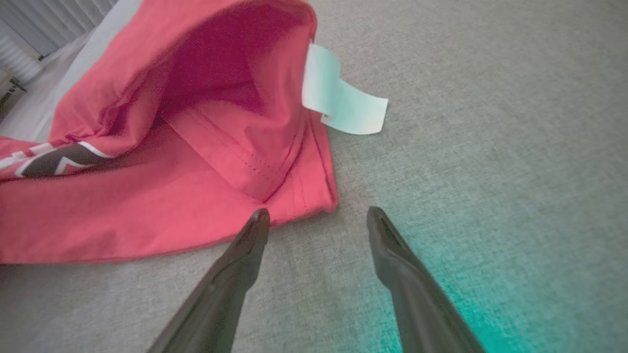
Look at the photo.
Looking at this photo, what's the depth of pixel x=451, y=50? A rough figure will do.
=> 15 centimeters from the camera.
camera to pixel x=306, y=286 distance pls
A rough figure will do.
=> Roughly 10 centimeters from the viewpoint.
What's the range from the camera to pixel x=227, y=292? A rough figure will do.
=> Estimated at 7 centimeters.
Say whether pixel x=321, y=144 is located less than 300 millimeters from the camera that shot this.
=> yep
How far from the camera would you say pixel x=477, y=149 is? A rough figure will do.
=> That's 11 centimeters.
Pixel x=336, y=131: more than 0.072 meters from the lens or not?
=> yep
